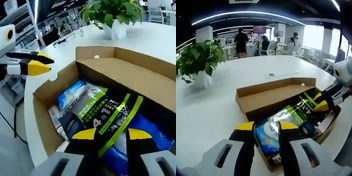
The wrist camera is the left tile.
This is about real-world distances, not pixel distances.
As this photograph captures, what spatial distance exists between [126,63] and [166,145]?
0.247 m

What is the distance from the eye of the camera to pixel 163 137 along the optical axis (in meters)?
0.092

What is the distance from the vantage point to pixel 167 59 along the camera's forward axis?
0.846 feet

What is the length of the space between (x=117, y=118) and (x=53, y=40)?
2.879 meters

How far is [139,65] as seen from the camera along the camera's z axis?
25.9 centimetres

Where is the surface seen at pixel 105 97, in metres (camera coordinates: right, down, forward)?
(0.029, 0.017, 0.169)

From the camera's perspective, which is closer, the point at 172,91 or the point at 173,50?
the point at 172,91

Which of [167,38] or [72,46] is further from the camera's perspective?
[72,46]

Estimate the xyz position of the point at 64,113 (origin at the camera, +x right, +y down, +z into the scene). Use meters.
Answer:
(-0.053, 0.056, 0.215)

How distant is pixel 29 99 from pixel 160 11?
3449 mm

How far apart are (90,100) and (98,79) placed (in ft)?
0.157

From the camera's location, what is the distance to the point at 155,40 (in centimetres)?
39.0

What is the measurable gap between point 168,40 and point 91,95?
1.668 ft

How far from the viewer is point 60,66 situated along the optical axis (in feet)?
1.732

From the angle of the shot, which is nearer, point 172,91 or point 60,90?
point 172,91

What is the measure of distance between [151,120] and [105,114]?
6.7cm

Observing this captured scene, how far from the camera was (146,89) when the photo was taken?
5.03 inches

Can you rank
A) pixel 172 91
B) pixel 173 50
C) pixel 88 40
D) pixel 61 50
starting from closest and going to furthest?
1. pixel 172 91
2. pixel 173 50
3. pixel 88 40
4. pixel 61 50

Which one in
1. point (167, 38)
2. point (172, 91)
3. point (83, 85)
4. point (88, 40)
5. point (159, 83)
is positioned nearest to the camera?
point (172, 91)

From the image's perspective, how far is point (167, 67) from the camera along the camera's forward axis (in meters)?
0.185

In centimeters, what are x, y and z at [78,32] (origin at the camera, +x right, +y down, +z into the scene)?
(-17.5, -76.0, 123.8)

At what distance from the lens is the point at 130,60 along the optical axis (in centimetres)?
28.3

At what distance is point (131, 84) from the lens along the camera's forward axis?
0.142 m
